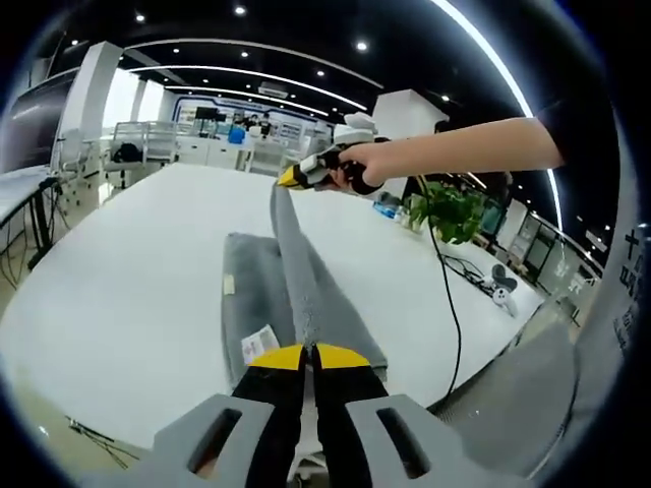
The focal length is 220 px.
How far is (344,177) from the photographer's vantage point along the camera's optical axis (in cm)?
31.7

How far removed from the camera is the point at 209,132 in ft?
15.232

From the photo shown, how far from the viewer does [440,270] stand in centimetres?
64.9

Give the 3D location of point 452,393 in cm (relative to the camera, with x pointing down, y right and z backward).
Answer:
(21.4, 19.5, -21.6)

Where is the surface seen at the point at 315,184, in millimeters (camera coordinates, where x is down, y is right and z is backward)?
(-107, -6, -353)

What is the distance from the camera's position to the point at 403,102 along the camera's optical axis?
9.718 ft

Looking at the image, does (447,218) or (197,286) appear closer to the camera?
(197,286)

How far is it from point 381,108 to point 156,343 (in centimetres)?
465.8

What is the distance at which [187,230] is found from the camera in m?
0.396

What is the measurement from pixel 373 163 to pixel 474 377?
0.399 m

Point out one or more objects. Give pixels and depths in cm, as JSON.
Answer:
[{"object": "grey towel", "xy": [255, 295], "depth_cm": 30.0}, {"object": "white label", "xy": [259, 343], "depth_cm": 21.5}]

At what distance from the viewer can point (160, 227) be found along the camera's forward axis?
36.7 cm

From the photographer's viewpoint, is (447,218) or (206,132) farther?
(206,132)

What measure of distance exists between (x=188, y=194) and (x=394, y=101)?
4.108 metres

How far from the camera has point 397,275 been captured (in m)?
0.517

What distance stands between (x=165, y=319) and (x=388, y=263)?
1.698 feet

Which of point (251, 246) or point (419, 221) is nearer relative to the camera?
point (251, 246)

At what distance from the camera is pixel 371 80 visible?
10.489ft
